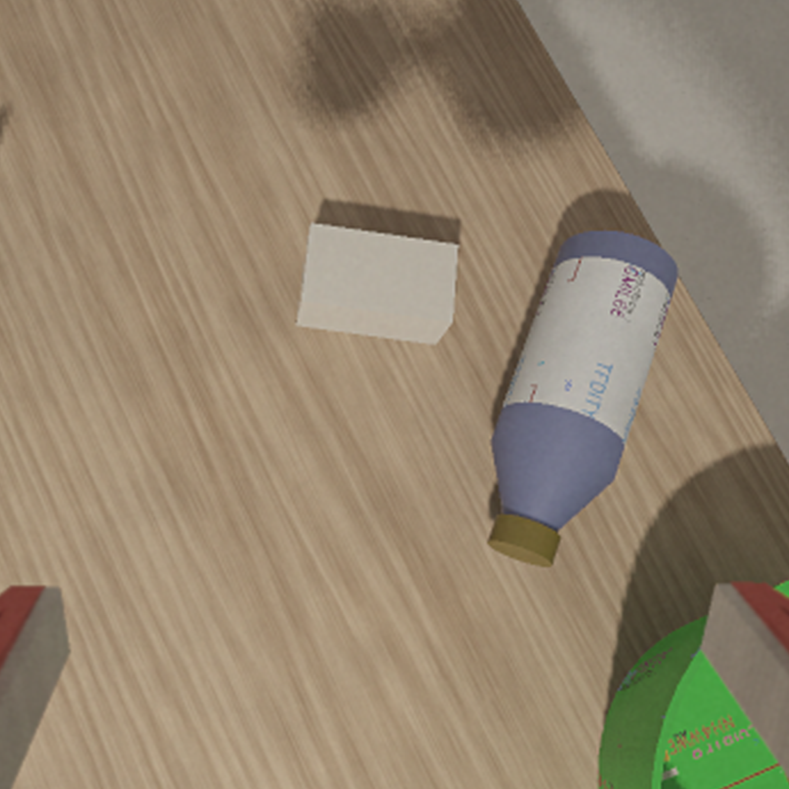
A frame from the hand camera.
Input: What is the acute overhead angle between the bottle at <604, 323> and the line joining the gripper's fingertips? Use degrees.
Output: 68 deg
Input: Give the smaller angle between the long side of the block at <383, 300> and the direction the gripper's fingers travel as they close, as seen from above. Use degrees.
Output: 6 deg
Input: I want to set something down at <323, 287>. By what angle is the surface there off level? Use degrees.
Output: 0 deg
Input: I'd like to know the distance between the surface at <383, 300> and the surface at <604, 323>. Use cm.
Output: 10 cm
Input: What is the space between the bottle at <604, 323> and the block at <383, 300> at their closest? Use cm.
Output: 4 cm
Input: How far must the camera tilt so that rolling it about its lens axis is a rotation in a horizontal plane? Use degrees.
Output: 19 deg
